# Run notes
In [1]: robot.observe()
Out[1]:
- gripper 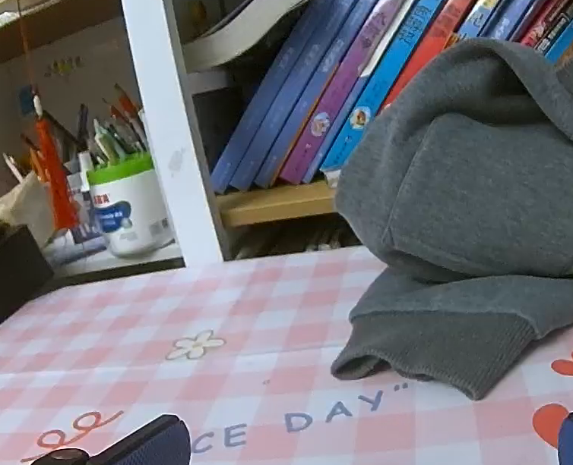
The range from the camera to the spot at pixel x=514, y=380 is 244 mm.
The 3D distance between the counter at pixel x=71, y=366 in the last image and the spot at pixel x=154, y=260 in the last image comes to 235 mm.
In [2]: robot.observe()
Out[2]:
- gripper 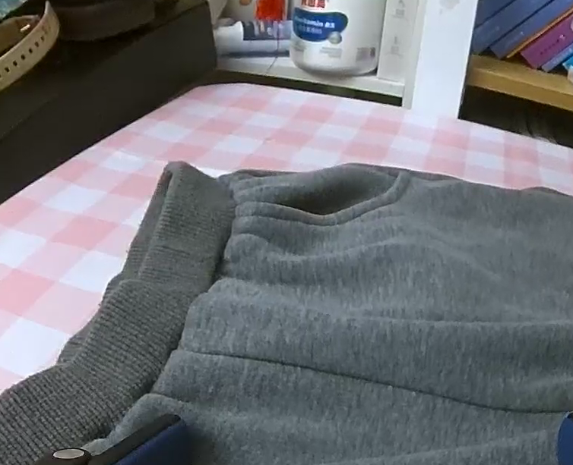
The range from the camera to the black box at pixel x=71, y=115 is 355 mm.
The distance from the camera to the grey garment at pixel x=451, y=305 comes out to 185 mm.
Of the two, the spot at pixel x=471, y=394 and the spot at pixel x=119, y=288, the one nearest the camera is the spot at pixel x=471, y=394.
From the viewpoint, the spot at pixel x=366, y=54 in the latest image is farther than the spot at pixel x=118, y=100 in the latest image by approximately 119 mm.
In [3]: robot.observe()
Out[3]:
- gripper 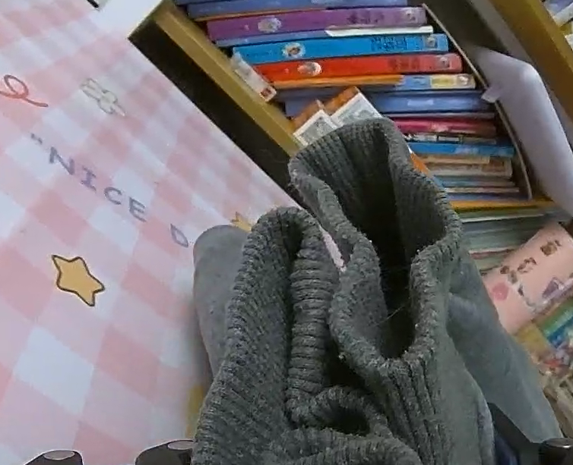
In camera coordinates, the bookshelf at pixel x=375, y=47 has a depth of 600 mm.
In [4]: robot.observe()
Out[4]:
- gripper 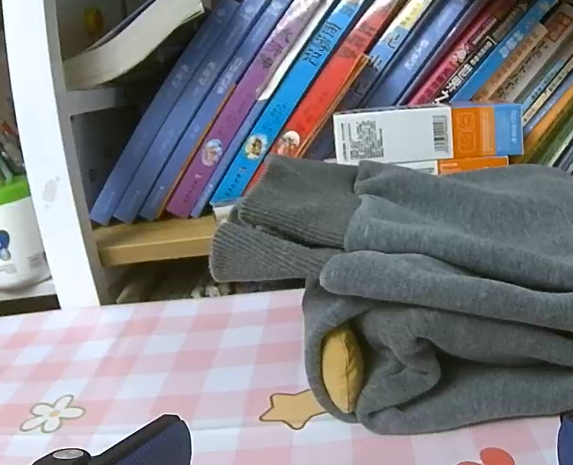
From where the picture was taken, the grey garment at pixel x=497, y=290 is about 211 mm away.
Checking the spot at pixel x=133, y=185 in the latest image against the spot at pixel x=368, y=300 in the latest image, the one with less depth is the spot at pixel x=368, y=300 in the latest image.
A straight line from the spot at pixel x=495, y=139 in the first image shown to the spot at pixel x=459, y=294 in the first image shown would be 88 mm long.
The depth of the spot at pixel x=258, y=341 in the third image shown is 79 mm.
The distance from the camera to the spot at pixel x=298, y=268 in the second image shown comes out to 206 mm.
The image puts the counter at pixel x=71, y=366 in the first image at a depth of 375 mm.
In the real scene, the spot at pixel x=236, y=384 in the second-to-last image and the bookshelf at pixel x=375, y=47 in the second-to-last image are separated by 580 mm, point to point.
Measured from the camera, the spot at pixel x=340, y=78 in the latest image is 468 mm away.
